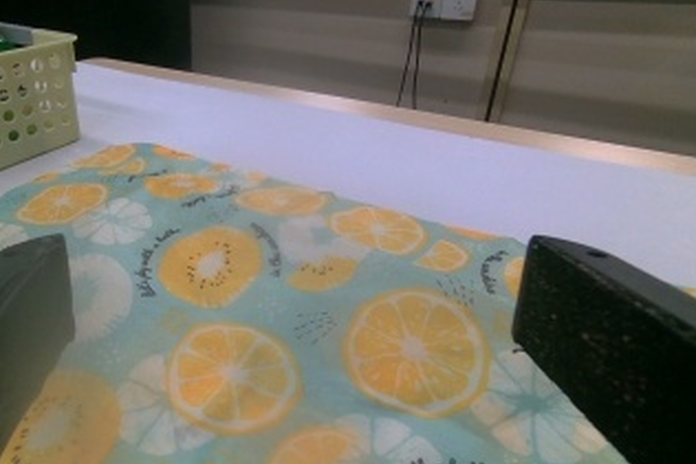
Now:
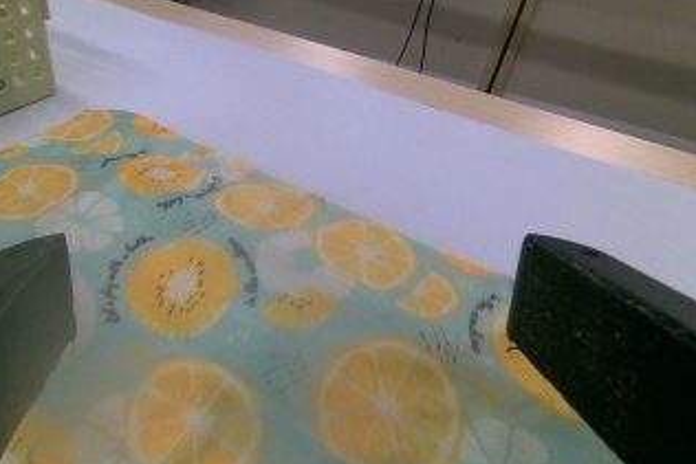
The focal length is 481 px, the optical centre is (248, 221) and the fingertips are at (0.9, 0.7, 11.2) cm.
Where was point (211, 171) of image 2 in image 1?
[228, 181]
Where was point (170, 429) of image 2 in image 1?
[209, 382]
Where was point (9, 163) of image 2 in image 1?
[44, 186]
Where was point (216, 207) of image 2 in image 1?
[237, 202]
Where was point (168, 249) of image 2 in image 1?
[195, 237]
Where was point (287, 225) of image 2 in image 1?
[303, 211]
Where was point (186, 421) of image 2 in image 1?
[223, 374]
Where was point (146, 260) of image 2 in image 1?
[175, 247]
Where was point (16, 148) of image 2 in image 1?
[49, 175]
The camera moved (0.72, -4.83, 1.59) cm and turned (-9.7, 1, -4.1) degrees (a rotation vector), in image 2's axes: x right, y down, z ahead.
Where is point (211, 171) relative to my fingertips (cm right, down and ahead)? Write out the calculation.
Match in image 1: (228, 181)
Lens distortion: small
Corrected for the turn = (228, 181) rotated by (9.7, -1, 4.1) degrees = (225, 95)
Disparity in y = 95 - 171 = -76 px
Pixels from centre = 95 - 221 = -126 px
Depth = (focal length * move down - pixels from centre * move ahead) / disparity = (481 * (-4.83) - (-126) * 1.59) / (-76) = (-2323.23 - (-200.34)) / (-76) = -2122.89 / (-76) = 27.9 cm
Right of the camera = (x - centre x) * depth / focal length = (211 - 248) * 27.9 / 481 = -2.1 cm
Down from the camera = (y - centre y) * depth / focal length = (171 - 221) * 27.9 / 481 = -2.9 cm
Offset = (right, down, depth) - fingertips = (-2.1, -2.9, 27.9) - (0.9, 0.7, 11.2) = (-3.0, -3.6, 16.7) cm
Between the fingers? no
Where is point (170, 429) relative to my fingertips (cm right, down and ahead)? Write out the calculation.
Match in image 1: (209, 382)
Lens distortion: small
Corrected for the turn = (209, 382) rotated by (9.7, -1, 4.1) degrees = (194, 292)
Disparity in y = 292 - 429 = -137 px
Pixels from centre = 292 - 221 = 71 px
Depth = (focal length * move down - pixels from centre * move ahead) / disparity = (481 * (-4.83) - 71 * 1.59) / (-137) = (-2323.23 - 112.89) / (-137) = -2436.12 / (-137) = 17.8 cm
Right of the camera = (x - centre x) * depth / focal length = (170 - 248) * 17.8 / 481 = -2.9 cm
Down from the camera = (y - centre y) * depth / focal length = (429 - 221) * 17.8 / 481 = 7.7 cm
Offset = (right, down, depth) - fingertips = (-2.9, 7.7, 17.8) - (0.9, 0.7, 11.2) = (-3.8, 7.0, 6.6) cm
Between the fingers? no
